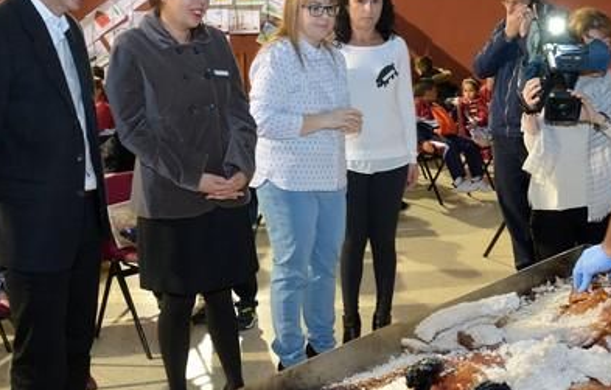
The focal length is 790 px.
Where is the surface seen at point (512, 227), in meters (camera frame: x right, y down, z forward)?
(1.06, 0.17, 4.00)

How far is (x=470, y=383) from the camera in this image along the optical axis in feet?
5.66

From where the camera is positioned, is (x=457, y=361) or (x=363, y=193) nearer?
(x=457, y=361)

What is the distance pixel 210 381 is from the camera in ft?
11.8

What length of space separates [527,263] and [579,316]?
1.80 metres

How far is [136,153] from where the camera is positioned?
2.67m

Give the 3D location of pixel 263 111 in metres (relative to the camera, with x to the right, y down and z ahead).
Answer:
(-0.16, -0.32, 3.05)

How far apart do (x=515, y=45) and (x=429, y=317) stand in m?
2.01

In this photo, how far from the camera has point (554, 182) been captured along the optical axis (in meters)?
3.41

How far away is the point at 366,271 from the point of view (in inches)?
201

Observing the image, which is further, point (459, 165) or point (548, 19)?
point (459, 165)

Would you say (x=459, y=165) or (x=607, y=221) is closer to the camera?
(x=607, y=221)

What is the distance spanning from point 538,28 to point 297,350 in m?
1.67

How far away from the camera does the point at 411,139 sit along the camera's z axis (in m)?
3.58

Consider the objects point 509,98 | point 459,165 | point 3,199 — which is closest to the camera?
point 3,199

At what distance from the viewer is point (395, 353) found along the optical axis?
6.95 ft

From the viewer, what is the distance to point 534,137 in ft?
11.6

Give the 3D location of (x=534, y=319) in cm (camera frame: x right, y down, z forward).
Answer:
(67, 37, 229)

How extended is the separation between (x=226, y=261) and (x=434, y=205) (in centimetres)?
451

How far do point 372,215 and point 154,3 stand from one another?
54.9 inches

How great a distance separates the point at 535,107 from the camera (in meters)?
3.24

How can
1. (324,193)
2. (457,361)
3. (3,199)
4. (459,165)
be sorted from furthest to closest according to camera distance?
(459,165) > (324,193) > (3,199) > (457,361)

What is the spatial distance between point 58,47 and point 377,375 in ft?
4.54
